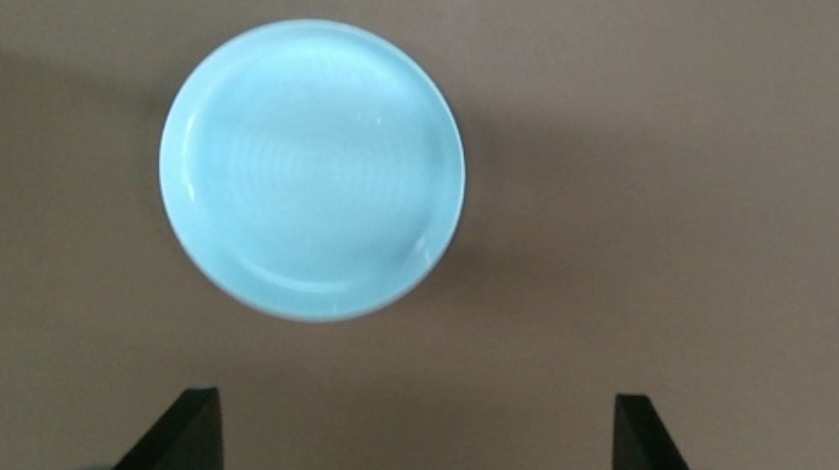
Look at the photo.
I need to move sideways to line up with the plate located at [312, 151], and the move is 0.08 metres left.
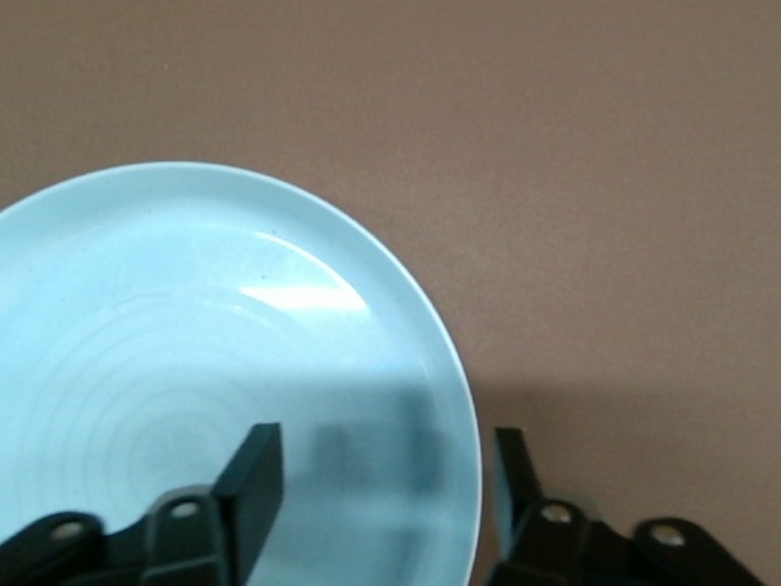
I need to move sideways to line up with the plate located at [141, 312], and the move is 0.08 metres left.
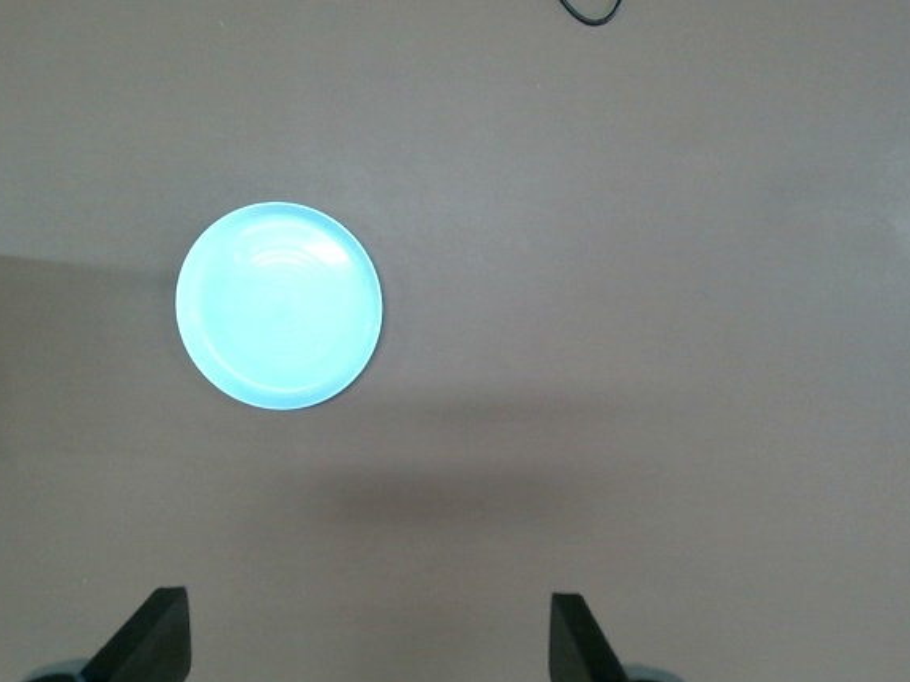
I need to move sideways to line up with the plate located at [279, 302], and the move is 0.11 metres left.
